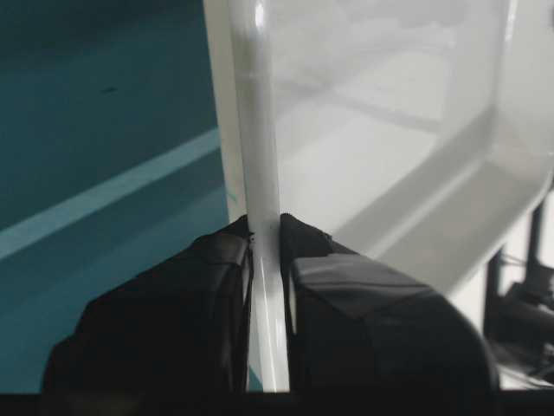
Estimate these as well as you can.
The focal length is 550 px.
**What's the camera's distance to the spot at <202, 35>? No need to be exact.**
259 millimetres.

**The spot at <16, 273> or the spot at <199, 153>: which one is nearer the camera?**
The spot at <16, 273>.

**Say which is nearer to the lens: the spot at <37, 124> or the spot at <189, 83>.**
The spot at <37, 124>.

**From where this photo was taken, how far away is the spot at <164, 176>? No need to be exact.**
274 millimetres.

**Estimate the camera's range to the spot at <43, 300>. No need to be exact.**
253 millimetres.

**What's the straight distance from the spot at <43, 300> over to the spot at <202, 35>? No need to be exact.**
143 millimetres.

